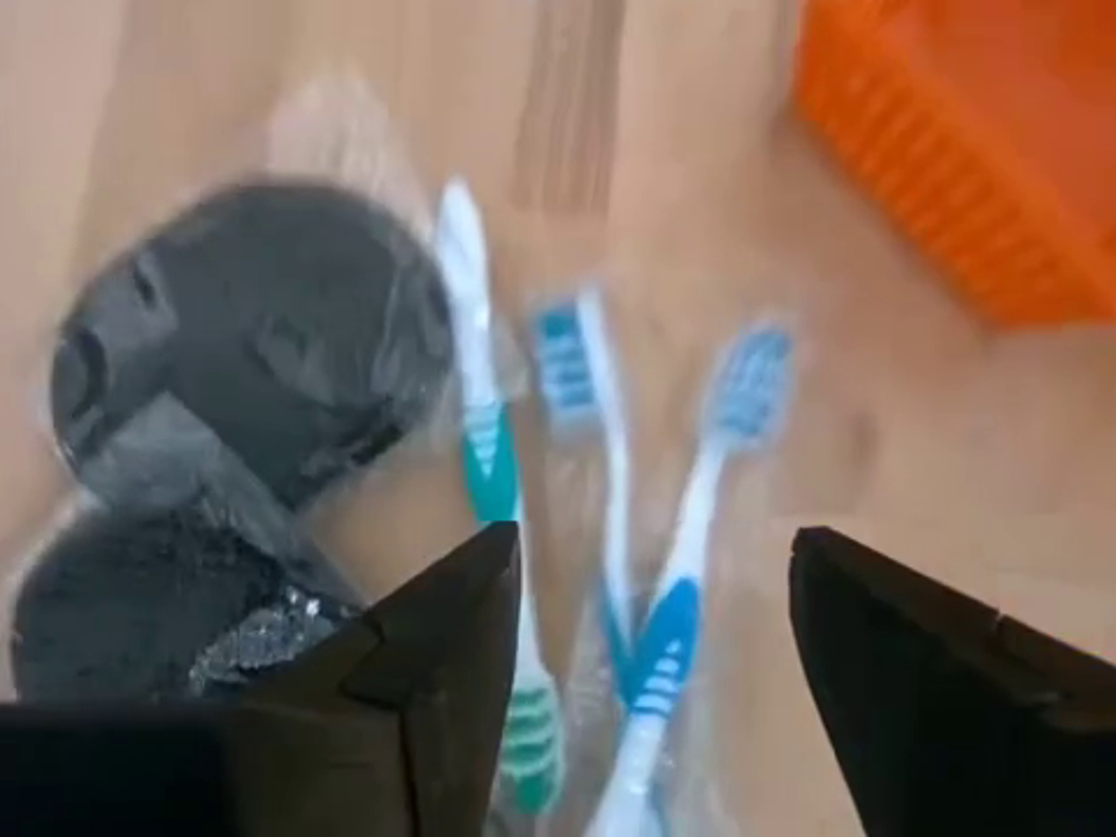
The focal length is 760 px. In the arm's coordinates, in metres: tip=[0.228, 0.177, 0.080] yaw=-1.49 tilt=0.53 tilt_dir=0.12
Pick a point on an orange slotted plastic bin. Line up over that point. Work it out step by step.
Orange slotted plastic bin: pixel (1077, 136)
Spot straight below the gripper: (626, 550)
Error right in the picture ≈ 0.128 m
Error up in the picture ≈ 0.114 m
Picture right, in the arm's axes = (cos(yaw), sin(yaw)) = (cos(-1.49), sin(-1.49)) = (0.081, -0.997)
Picture up, in the arm's axes = (-sin(yaw), cos(yaw)) = (0.997, 0.081)
Move = error right × picture right + error up × picture up = 0.128 × (0.081, -0.997) + 0.114 × (0.997, 0.081) = (0.124, -0.118) m
Target = tip + move = (0.228, 0.177) + (0.124, -0.118) = (0.352, 0.059) m
Distance to move = √(0.124² + (-0.118)²) = 0.171 m
Lined up already (within 0.02 m)? 0.171 ≥ 0.02, so no
